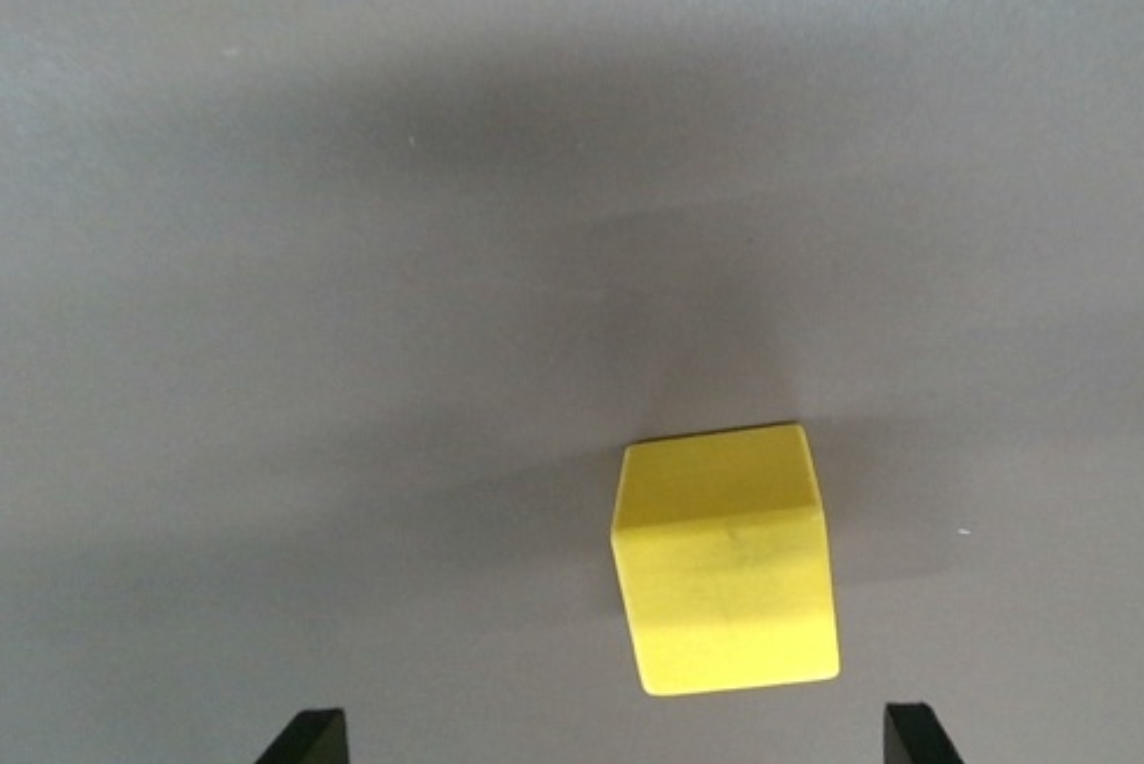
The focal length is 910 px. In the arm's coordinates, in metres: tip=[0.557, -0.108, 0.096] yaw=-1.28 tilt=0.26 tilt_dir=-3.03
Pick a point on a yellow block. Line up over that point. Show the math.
Yellow block: at (727, 560)
Spot straight below the gripper: (638, 578)
Gap right in the image: about 0.020 m
Gap up in the image: about 0.005 m
Image right, in the arm's axes = (cos(yaw), sin(yaw)) = (cos(-1.28), sin(-1.28)) = (0.287, -0.958)
Image up, in the arm's axes = (-sin(yaw), cos(yaw)) = (0.958, 0.287)
Move = gap right * image right + gap up * image up = 0.020 * (0.287, -0.958) + 0.005 * (0.958, 0.287) = (0.011, -0.018) m
Goal = tip + move = (0.557, -0.108) + (0.011, -0.018) = (0.568, -0.126) m
Length of the move = sqrt(0.011^2 + (-0.018)^2) = 0.021 m
Lined up before moving (within 0.02 m)? 0.021 >= 0.02, so no
